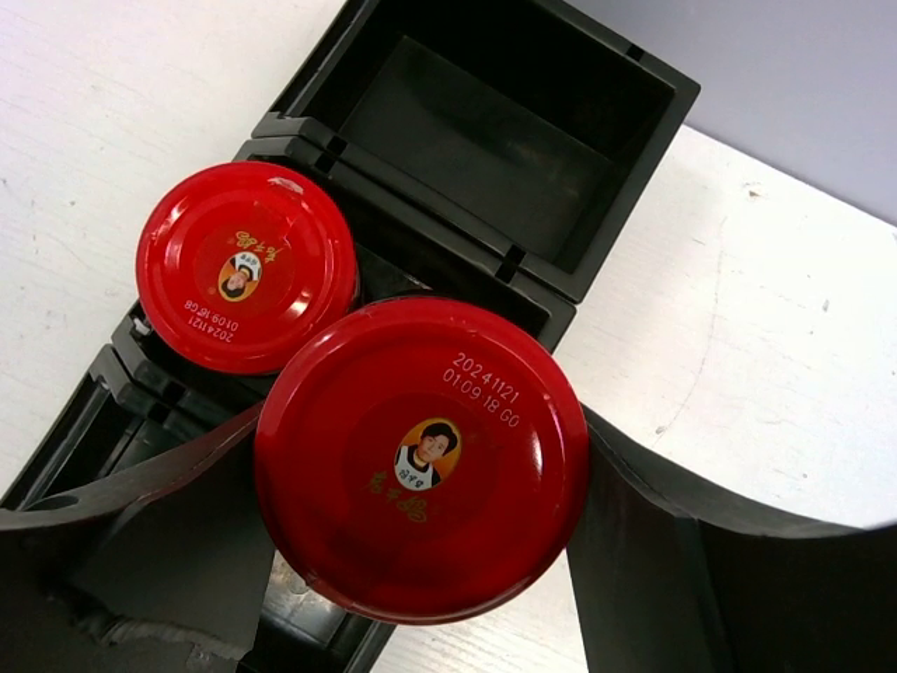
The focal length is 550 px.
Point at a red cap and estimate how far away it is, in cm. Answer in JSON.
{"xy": [422, 440], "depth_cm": 11.4}
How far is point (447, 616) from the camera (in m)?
0.11
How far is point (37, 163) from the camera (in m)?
0.30
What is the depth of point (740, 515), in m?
0.07
